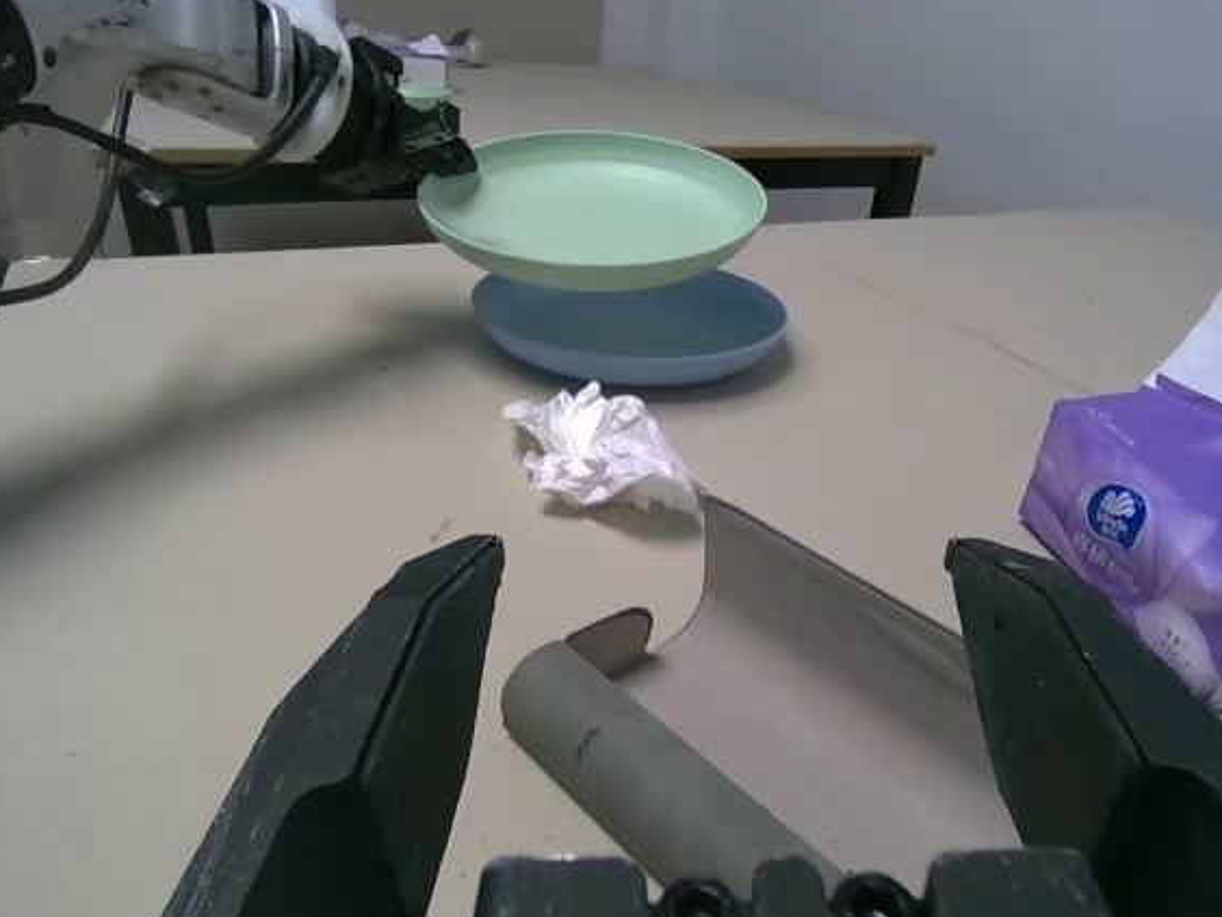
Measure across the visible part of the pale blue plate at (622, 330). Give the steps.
Physical size ~ 18.0 cm
Endpoints: (484, 333), (785, 327)
Apparent size = sqrt((785 - 484)**2 + (333 - 327)**2) = 301 px
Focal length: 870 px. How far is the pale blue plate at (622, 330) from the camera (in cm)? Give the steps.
Distance = focal length * physical size / apparent size = 870 * 18.0 / 301 = 52.0 cm
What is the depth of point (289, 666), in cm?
27.4
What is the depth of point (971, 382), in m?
0.534
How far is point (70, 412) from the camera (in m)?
0.408
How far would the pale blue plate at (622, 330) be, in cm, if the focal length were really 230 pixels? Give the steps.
Distance = focal length * physical size / apparent size = 230 * 18.0 / 301 = 13.8 cm
